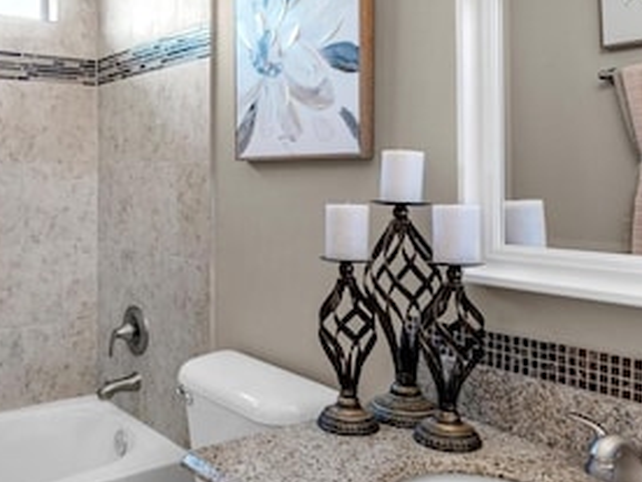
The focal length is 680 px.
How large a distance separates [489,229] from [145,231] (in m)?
1.34

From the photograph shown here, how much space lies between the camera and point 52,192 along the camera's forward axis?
2.48 meters

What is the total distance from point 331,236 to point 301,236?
44 cm

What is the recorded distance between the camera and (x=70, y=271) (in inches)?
101

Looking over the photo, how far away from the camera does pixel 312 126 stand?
1.68m

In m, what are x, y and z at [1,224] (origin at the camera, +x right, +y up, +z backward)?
(-1.19, 0.06, -2.35)

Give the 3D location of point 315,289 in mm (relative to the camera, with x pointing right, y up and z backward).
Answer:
(-27, -115, -1763)

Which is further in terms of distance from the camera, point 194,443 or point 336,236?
point 194,443

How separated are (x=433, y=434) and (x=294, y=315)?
63 centimetres

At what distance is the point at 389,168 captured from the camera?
53.3 inches

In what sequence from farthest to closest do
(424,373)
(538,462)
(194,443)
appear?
(194,443) → (424,373) → (538,462)

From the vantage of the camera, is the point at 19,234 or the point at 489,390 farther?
the point at 19,234

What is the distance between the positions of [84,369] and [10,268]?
513 mm

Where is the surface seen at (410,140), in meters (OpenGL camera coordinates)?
(0.18, 0.22, -1.51)

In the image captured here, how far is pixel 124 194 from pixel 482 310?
1.49 meters

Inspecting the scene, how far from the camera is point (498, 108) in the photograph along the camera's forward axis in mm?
1359

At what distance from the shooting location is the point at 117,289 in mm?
2505

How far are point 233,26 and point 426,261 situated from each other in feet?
3.10

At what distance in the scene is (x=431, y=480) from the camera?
118 cm

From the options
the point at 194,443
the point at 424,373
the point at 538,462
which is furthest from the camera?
the point at 194,443

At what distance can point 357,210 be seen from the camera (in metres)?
1.35

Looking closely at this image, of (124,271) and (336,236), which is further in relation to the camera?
(124,271)

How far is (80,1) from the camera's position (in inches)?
97.8
